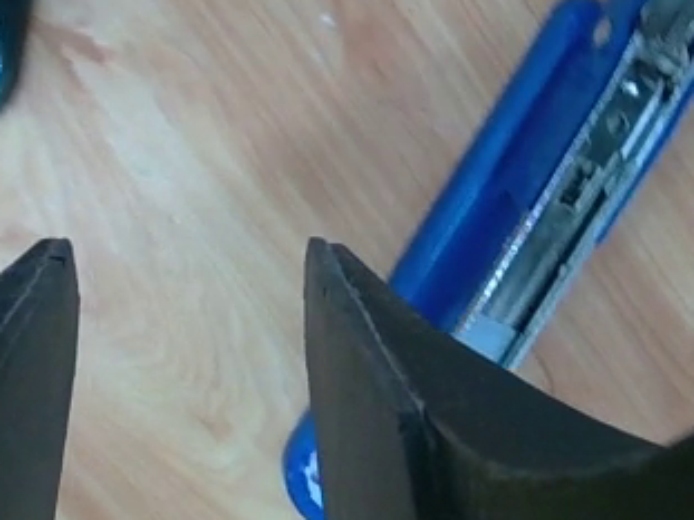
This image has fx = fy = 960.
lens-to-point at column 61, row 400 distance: 13.3 centimetres
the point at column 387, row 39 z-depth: 23.1 centimetres
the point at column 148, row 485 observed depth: 27.0 centimetres
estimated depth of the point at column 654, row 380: 27.2 centimetres
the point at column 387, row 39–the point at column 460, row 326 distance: 7.0 centimetres
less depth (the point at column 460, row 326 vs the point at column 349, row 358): the point at column 349, row 358
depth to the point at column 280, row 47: 22.9 centimetres
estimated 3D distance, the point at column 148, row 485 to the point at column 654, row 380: 13.9 centimetres
